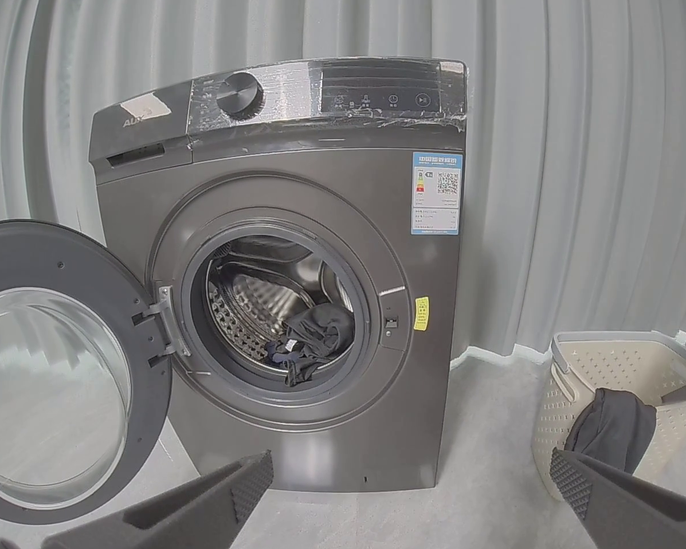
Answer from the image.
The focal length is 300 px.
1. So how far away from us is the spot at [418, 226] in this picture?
Relative to the camera, the spot at [418, 226] sits at a depth of 401 millimetres.
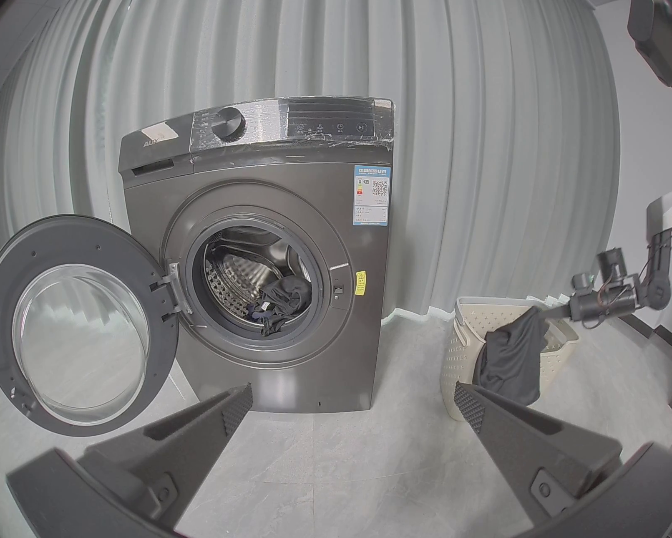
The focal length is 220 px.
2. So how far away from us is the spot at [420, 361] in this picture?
Relative to the camera, the spot at [420, 361] sits at a depth of 850 millimetres.
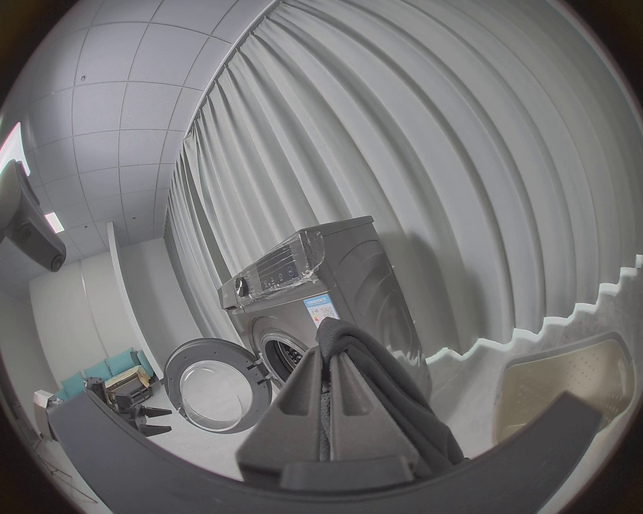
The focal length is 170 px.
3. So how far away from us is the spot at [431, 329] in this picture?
Relative to the camera, the spot at [431, 329] sits at a depth of 767 millimetres.
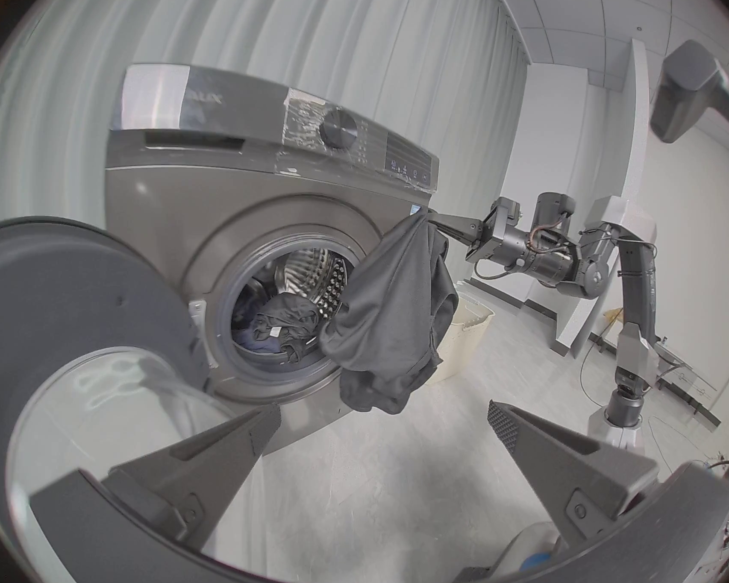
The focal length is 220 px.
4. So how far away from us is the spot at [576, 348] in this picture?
Relative to the camera, the spot at [576, 348] sits at a depth of 1396 millimetres.
